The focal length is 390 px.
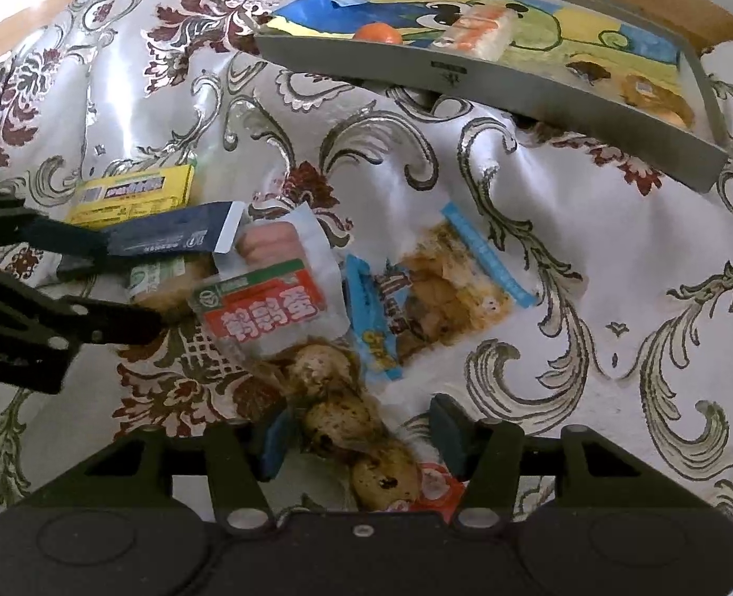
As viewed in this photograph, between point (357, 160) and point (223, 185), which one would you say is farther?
point (223, 185)

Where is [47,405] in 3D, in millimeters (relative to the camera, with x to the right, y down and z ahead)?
(-175, 57, 156)

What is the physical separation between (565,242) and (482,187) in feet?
0.17

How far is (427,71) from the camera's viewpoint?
0.715 ft

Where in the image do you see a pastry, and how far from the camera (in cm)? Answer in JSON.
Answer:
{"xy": [644, 91], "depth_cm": 20.9}

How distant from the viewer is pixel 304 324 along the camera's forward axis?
0.18 meters

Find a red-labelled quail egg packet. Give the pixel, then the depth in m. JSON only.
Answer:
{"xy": [338, 415], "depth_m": 0.141}

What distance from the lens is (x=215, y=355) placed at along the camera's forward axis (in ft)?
0.61

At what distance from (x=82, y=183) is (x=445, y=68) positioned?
281 mm

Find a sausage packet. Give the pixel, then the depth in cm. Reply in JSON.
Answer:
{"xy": [269, 241], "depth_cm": 21.2}

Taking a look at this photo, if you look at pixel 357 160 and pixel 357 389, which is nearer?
pixel 357 389

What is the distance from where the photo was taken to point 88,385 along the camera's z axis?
16.9 centimetres

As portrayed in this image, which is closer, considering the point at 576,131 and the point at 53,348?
the point at 53,348

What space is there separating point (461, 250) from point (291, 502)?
148mm

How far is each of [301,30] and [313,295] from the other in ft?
0.81

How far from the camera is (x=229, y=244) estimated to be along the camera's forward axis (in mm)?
196

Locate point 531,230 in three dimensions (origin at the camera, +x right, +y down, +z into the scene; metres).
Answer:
(0.083, -0.034, 0.184)

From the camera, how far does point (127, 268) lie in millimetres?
209

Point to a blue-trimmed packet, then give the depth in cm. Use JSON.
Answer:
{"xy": [439, 290], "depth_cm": 19.4}

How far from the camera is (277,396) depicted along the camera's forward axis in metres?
0.16

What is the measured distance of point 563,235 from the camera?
0.18 meters
